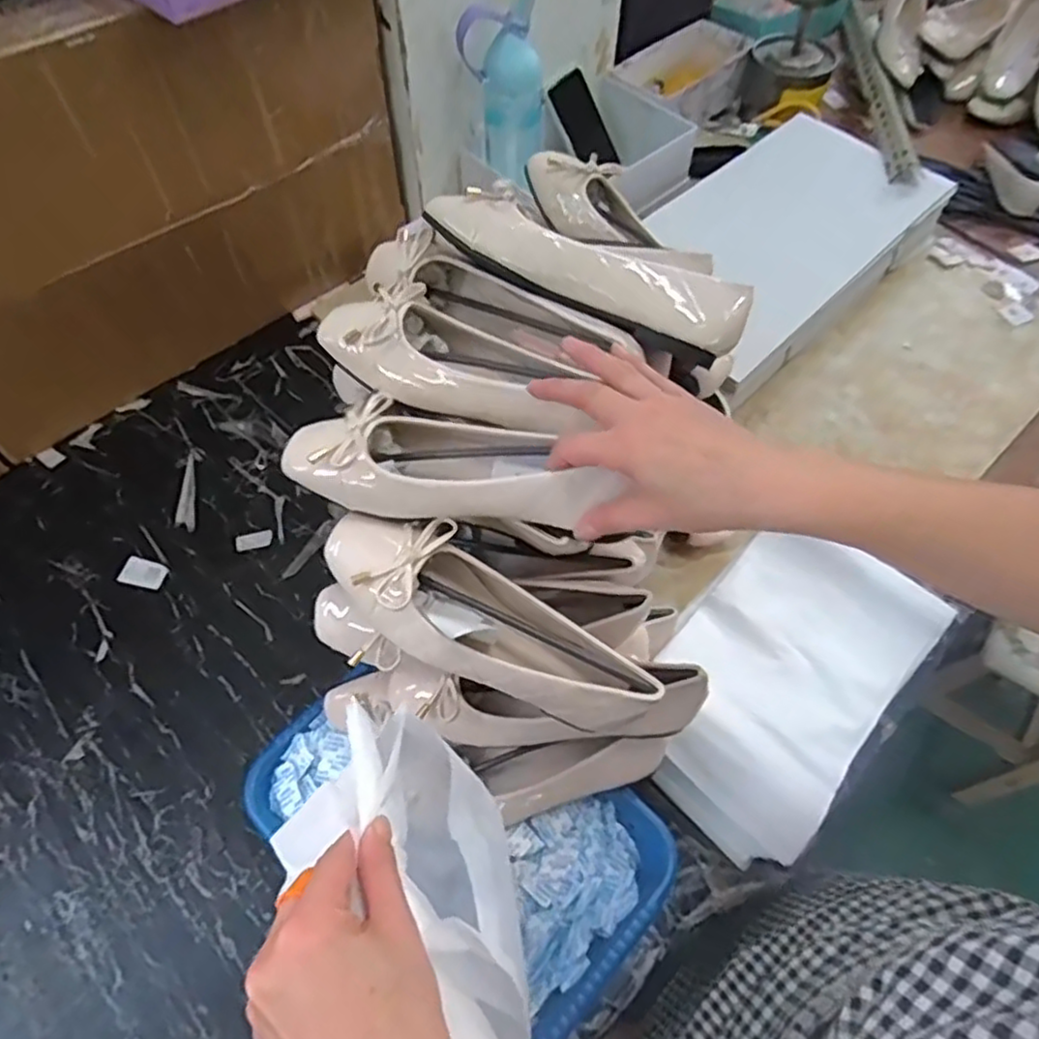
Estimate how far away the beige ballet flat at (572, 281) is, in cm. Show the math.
Opposite edges: (424, 218), (743, 331)
Physical size ≈ 25.1 cm
Size in the image = √((743 − 424)² + (331 − 218)²) = 338 px
Focal length ≈ 690 px
Depth = focal length × physical size ÷ size in the image = 690 × 25.1 ÷ 338 = 51.2 cm
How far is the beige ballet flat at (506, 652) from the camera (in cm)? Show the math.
Opposite edges: (340, 518), (608, 728)
Physical size ≈ 23.6 cm
Size in the image = √((608 − 340)² + (728 − 518)²) = 340 px
Depth = focal length × physical size ÷ size in the image = 690 × 23.6 ÷ 340 = 47.9 cm
